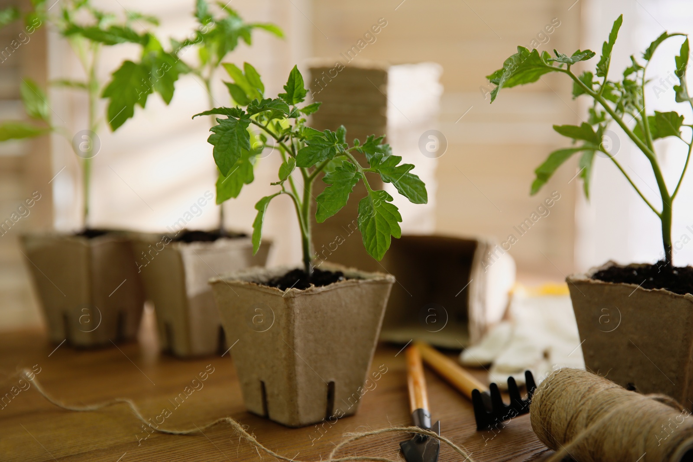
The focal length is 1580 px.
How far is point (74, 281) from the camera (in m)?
0.926
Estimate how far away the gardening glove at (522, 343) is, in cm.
90.2
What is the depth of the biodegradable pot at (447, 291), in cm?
94.5
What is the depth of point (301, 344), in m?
0.793
